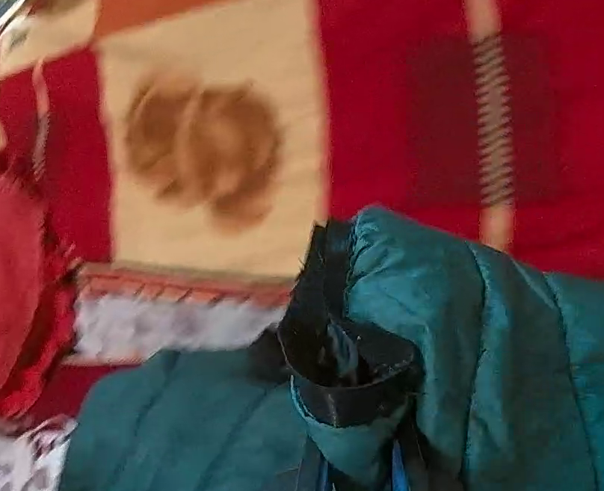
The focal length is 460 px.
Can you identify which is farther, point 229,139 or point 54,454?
point 54,454

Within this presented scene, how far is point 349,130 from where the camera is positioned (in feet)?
1.178

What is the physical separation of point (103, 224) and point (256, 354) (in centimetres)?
25.7

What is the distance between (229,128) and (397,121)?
156 mm

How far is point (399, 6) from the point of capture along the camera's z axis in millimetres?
317

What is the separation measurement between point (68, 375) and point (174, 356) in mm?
246

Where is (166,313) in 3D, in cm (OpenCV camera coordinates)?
(-15.1, 7.2, 49.3)

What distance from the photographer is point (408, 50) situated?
325 millimetres

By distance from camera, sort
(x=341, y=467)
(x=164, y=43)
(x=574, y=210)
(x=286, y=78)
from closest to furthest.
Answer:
1. (x=341, y=467)
2. (x=574, y=210)
3. (x=286, y=78)
4. (x=164, y=43)

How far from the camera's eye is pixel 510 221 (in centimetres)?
30.8

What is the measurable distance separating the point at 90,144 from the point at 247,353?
1.022 ft

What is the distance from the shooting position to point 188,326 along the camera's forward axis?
0.482 meters

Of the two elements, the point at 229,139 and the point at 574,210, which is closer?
the point at 574,210

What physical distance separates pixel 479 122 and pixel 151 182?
1.080 feet

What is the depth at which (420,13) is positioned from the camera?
0.313 m

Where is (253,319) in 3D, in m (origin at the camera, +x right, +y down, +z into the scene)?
(-0.047, 0.070, 0.438)

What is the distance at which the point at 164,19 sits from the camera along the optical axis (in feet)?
1.326

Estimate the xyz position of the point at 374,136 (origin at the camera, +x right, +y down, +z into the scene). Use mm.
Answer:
(54, -86, 351)

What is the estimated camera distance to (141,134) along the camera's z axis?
0.466 metres

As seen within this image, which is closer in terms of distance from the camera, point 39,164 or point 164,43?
point 164,43

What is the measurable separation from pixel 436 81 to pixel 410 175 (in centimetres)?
7.6

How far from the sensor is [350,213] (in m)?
0.365

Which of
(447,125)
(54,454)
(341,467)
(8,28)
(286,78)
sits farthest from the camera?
(8,28)
